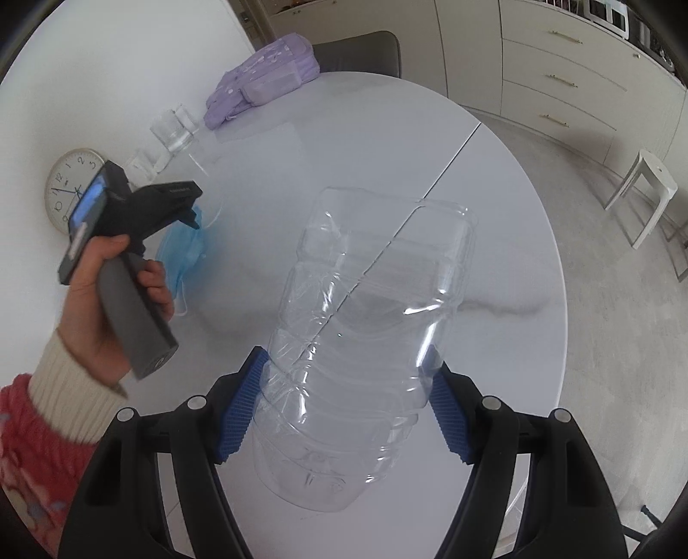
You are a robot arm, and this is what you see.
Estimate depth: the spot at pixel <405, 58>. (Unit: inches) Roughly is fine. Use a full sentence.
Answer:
The range from the camera to the spot at pixel <405, 58> is 53 in.
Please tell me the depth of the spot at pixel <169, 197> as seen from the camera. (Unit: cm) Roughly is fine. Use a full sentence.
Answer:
Seen from the camera, the spot at pixel <169, 197> lies at a depth of 19 cm.
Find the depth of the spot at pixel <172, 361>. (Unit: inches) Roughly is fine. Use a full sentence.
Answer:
In this image, the depth of the spot at pixel <172, 361> is roughly 11 in.
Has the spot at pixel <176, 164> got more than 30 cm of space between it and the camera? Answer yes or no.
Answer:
yes
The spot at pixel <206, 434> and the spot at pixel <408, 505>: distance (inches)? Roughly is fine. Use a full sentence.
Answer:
The 3D distance between the spot at pixel <206, 434> and the spot at pixel <408, 505> comes to 7 in.
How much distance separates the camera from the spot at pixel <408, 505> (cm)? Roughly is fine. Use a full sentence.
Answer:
The camera is separated from the spot at pixel <408, 505> by 15 cm.
